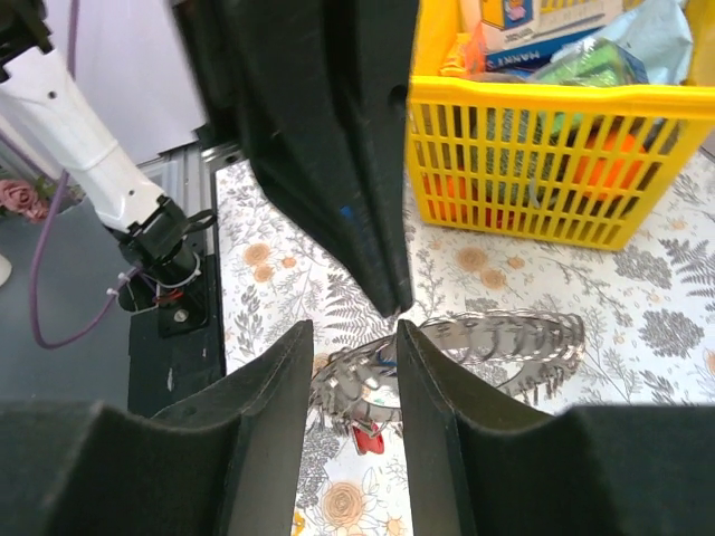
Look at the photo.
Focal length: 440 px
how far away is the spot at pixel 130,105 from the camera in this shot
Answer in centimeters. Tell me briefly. Roughly 74.7 cm from the viewpoint.
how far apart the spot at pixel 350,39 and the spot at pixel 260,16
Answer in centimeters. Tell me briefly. 2.7 cm
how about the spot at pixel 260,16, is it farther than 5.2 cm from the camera Yes.
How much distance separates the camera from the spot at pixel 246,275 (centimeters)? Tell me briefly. It's 62.3 cm away.
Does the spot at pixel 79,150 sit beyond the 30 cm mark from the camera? Yes.
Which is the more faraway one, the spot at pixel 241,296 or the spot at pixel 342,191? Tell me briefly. The spot at pixel 241,296 is further.
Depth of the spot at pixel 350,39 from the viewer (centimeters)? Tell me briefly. It's roughly 12.1 cm from the lens.
